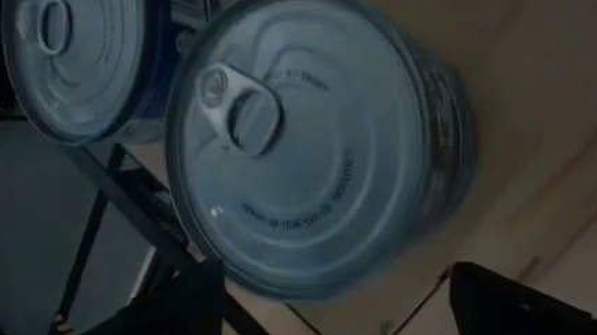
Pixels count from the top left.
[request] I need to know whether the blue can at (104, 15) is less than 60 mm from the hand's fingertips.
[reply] no
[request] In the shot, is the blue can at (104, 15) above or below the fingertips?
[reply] above
